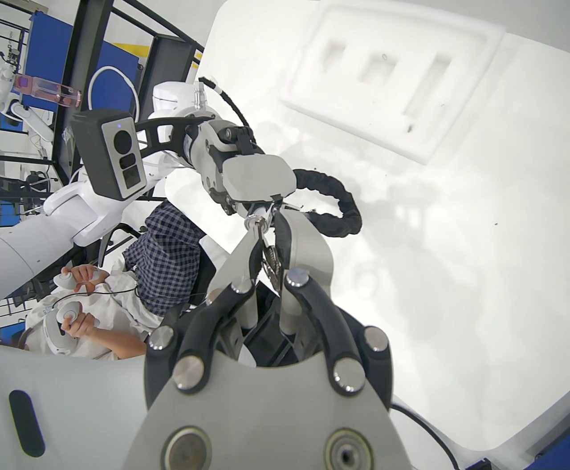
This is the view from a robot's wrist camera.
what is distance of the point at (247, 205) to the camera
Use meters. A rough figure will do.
0.19 m.
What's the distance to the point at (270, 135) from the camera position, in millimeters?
488 mm.
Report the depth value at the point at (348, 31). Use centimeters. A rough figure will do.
36 cm.
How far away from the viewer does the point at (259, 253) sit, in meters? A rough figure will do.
0.11 m.
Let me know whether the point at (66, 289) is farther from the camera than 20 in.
Yes.
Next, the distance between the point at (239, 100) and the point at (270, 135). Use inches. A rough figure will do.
5 in.
